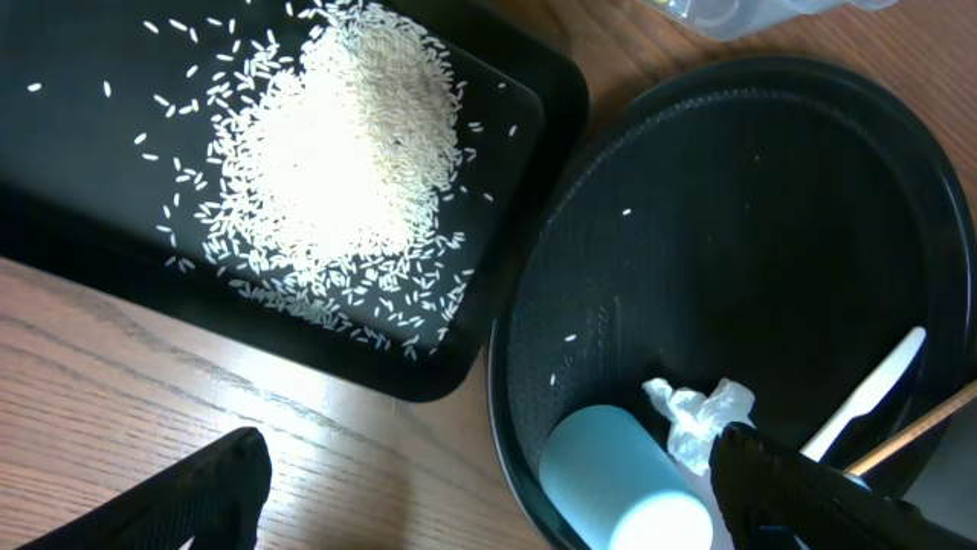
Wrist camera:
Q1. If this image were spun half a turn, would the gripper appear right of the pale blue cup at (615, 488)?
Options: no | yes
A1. yes

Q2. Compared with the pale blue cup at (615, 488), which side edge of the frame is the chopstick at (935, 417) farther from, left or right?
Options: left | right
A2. left

